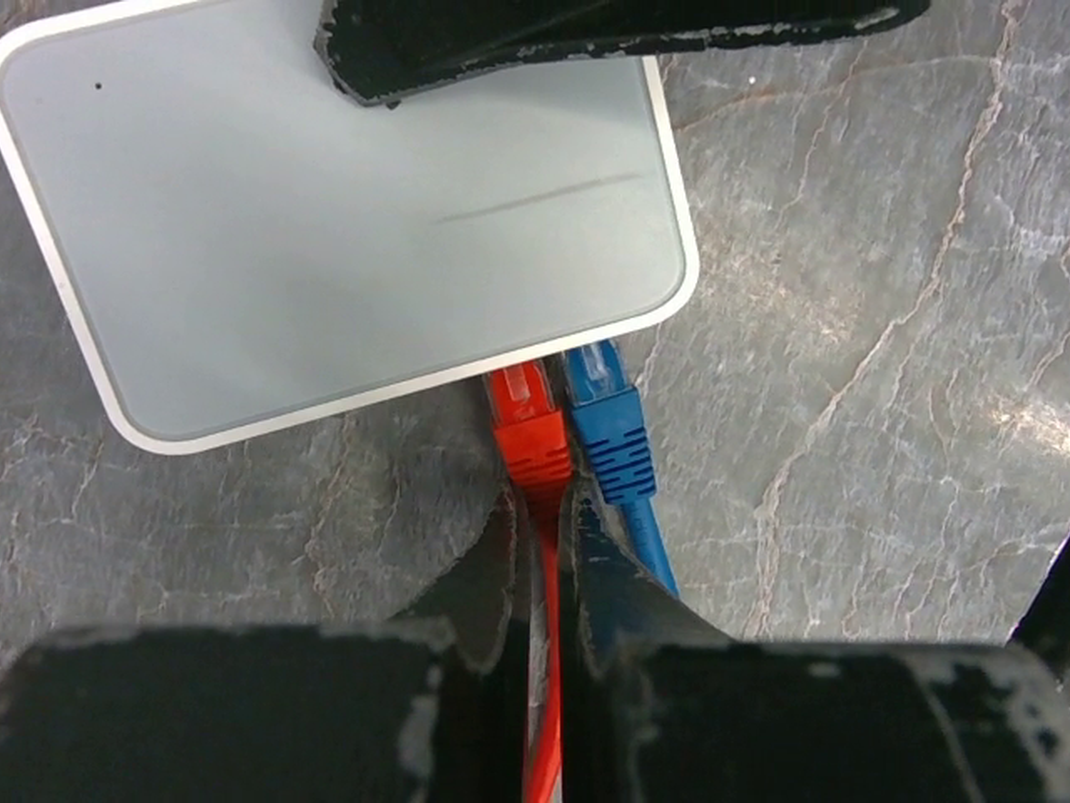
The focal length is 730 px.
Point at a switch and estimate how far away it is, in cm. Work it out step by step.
Location: (323, 218)
Opposite edges: (45, 257), (661, 85)
Size in the image = sqrt((661 - 45)**2 + (257 - 85)**2) = 640 px
Physical size ~ 10.3 cm
Distance = focal length * physical size / size in the image = 730 * 10.3 / 640 = 11.7 cm
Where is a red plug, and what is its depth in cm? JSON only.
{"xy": [527, 427], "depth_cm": 13.6}
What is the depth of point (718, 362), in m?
0.15
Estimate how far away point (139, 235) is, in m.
0.12
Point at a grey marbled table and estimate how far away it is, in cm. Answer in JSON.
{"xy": [925, 333], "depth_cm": 15.8}
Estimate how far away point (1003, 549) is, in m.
0.17
